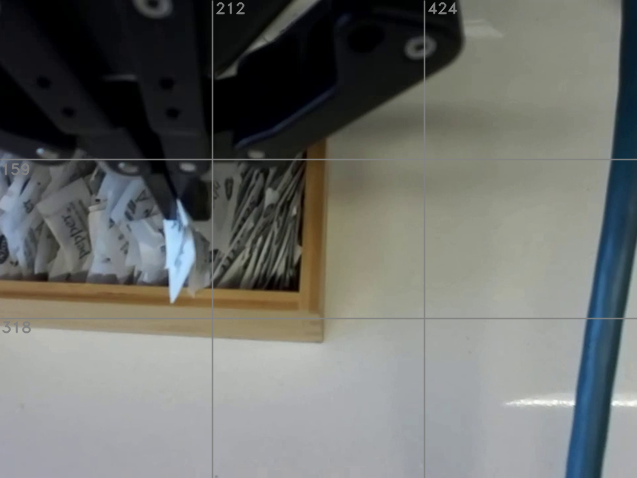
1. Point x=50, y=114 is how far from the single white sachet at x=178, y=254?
Roughly 2.7 in.
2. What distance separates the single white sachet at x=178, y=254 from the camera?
Roughly 6.1 in.
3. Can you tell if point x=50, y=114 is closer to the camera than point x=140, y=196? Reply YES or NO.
YES.
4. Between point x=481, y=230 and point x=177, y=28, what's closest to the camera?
Point x=177, y=28.
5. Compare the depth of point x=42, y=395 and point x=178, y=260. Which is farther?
Point x=42, y=395.
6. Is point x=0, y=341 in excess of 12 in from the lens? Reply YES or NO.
NO.
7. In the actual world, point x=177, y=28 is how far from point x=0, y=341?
Roughly 9.6 in.
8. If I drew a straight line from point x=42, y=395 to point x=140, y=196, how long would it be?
Roughly 4.7 in.
